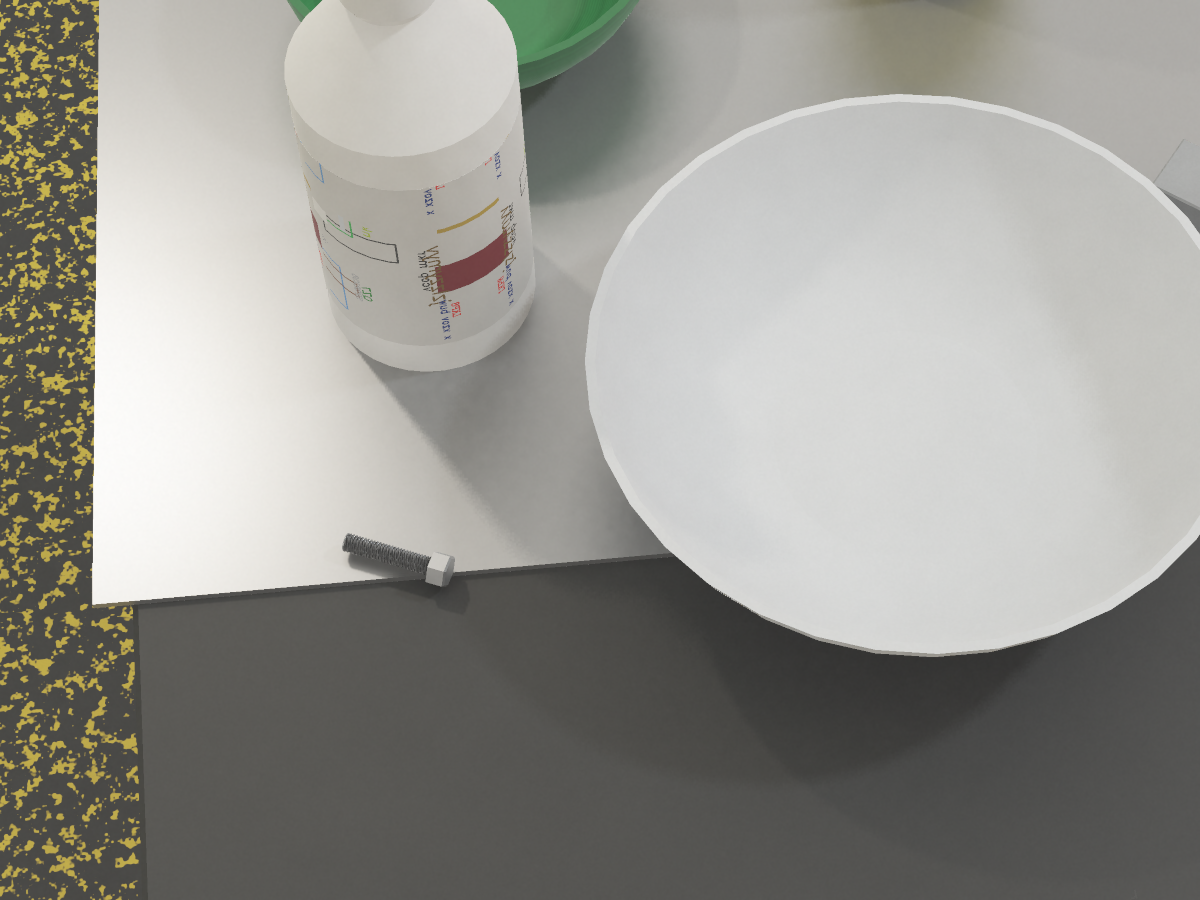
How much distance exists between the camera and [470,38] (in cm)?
76.2

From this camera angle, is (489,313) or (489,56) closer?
(489,56)

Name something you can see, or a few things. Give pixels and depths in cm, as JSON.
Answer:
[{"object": "bowl", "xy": [907, 374], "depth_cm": 84.9}]

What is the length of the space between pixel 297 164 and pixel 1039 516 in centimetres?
27.2

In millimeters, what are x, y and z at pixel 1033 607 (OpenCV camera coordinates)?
(125, 46, 786)

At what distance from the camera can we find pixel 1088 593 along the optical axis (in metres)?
0.779

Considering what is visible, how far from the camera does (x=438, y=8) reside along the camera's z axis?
75.2 centimetres

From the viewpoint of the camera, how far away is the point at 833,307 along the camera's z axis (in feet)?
2.823

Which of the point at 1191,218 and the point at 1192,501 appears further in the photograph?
the point at 1191,218

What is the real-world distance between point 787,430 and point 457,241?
0.120 m

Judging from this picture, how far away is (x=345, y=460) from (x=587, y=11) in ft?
0.613

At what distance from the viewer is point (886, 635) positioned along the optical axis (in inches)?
30.61

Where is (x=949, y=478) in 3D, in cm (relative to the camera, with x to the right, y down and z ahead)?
(10.7, 0.9, 82.9)

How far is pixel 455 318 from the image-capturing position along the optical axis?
32.90 inches

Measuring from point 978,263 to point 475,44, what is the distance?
0.622 feet

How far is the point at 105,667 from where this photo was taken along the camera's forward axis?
1854mm

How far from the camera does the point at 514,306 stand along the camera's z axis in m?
0.854

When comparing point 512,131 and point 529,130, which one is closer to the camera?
point 512,131
